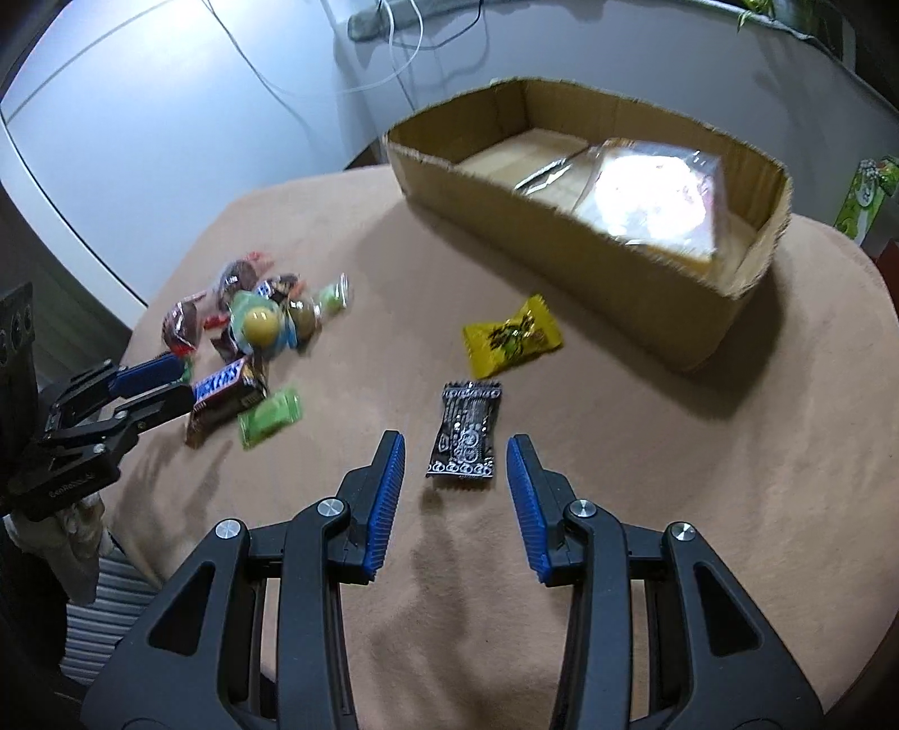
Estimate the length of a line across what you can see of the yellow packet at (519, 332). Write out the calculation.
Physical span ≈ 4.6 cm
Edge pixels: (469, 354), (553, 318)
Span in the image = √((553 − 469)² + (354 − 318)²) = 91 px
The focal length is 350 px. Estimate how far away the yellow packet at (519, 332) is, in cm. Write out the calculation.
Depth = focal length × physical span / span in the image = 350 × 4.6 / 91 = 17.7 cm
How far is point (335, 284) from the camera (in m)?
0.221
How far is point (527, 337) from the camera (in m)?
0.167
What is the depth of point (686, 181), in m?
0.154
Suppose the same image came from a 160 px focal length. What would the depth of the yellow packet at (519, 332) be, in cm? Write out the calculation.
Depth = focal length × physical span / span in the image = 160 × 4.6 / 91 = 8.1 cm
